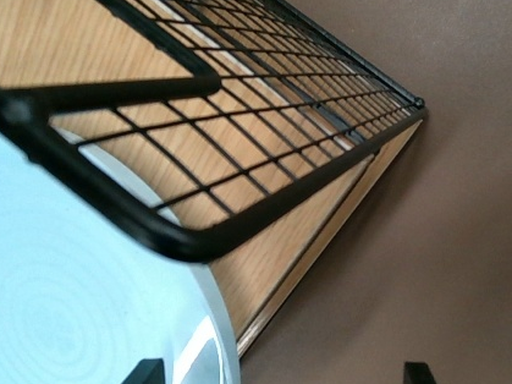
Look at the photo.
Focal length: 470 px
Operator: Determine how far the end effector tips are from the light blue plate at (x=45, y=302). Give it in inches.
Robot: Around 4.2 inches, I'd say.
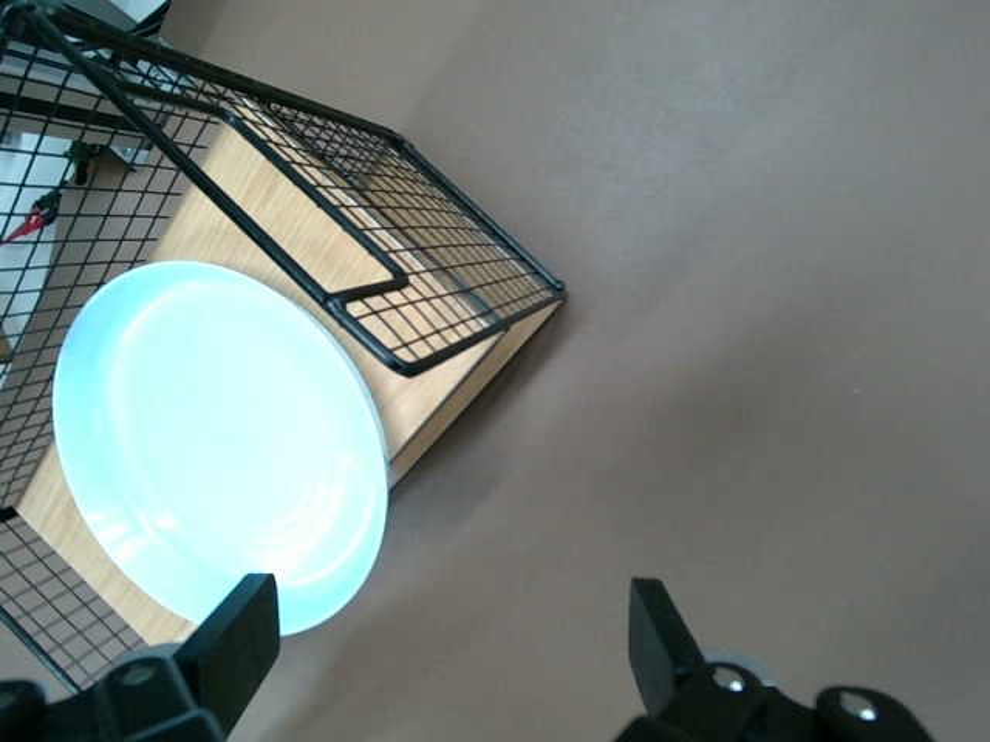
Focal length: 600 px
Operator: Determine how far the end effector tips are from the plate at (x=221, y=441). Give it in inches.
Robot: Around 7.5 inches, I'd say.
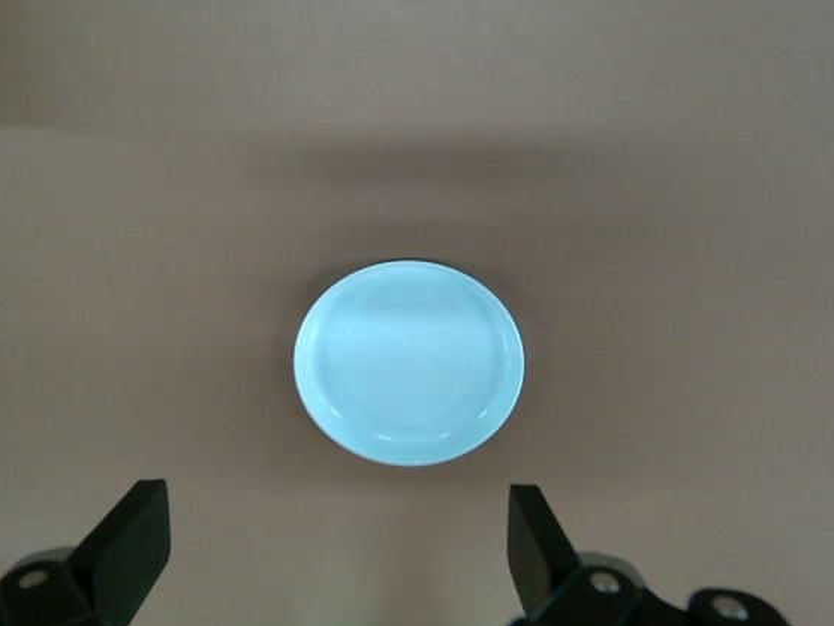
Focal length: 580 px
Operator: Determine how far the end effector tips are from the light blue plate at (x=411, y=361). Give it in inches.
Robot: Around 12.7 inches, I'd say.
